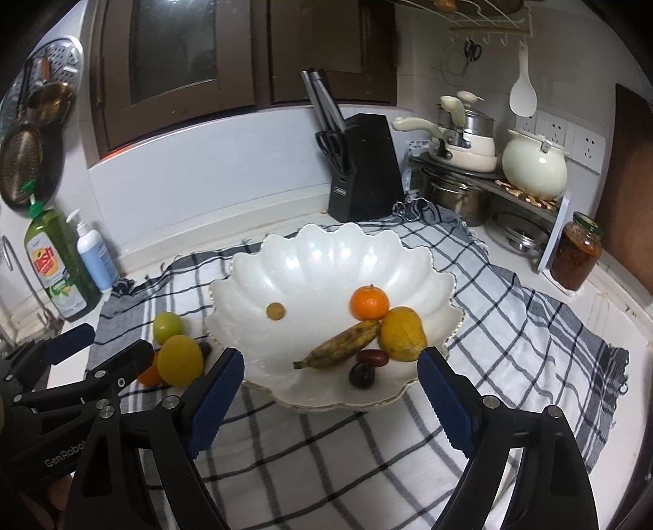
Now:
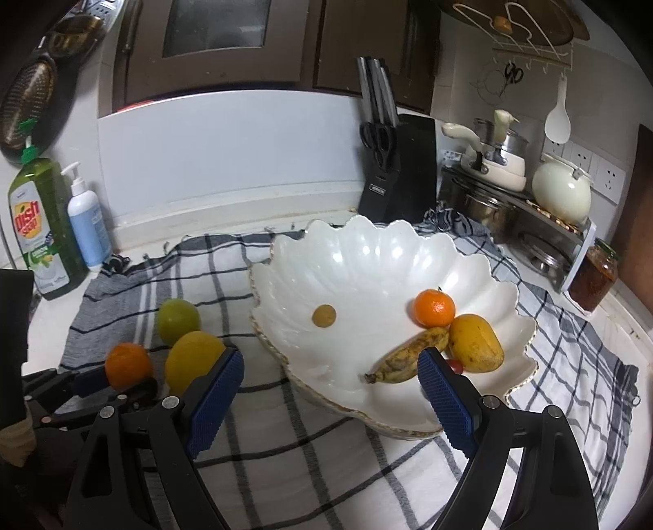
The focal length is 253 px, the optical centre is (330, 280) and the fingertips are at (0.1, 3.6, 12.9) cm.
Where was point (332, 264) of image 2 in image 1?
[285, 271]
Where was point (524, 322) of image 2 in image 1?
[453, 313]
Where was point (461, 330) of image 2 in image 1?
[387, 322]
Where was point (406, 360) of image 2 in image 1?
[328, 350]
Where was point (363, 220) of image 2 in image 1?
[314, 228]
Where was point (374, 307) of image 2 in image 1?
[323, 304]
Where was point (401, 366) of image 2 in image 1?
[323, 355]
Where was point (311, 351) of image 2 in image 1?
[258, 346]
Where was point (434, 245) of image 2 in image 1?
[380, 242]
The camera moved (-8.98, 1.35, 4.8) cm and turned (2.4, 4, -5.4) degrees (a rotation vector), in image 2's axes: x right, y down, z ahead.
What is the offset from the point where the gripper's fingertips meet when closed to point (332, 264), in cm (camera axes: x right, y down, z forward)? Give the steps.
Match in image 1: (285, 271)
Lens distortion: small
Without the rotation = (285, 271) rotated by (-2.4, -4, 5.4) degrees = (267, 276)
Shift in x = 267 - 332 = -65 px
Pixels from centre = 267 - 330 = -63 px
Depth = (focal length × move right - pixels from centre × move ahead) / shift = (253 × (-8.98) - (-63) × 4.8) / (-65) = (-2271.94 - (-302.4)) / (-65) = -1969.54 / (-65) = 30.3 cm
Right of the camera = (x - centre x) × depth / focal length = (332 - 330) × 30.3 / 253 = 0.2 cm
Down from the camera = (y - centre y) × depth / focal length = (264 - 280) × 30.3 / 253 = -1.9 cm
Offset = (right, down, depth) - fingertips = (0.2, -1.9, 30.3) - (0.1, 3.6, 12.9) = (0.1, -5.5, 17.4) cm
Would closing now pinch that exact spot? no
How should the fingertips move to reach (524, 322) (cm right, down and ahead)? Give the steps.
Match in image 1: (453, 313)
Lens distortion: too large to triangulate
Depth by eye ≈ 19.8 cm
Right of the camera ≈ 19.8 cm
Down from the camera ≈ 4.3 cm
Offset = (right, down, depth) - fingertips = (19.8, 4.3, 19.8) - (0.1, 3.6, 12.9) = (19.7, 0.7, 6.9) cm
Would closing now pinch that exact spot? no
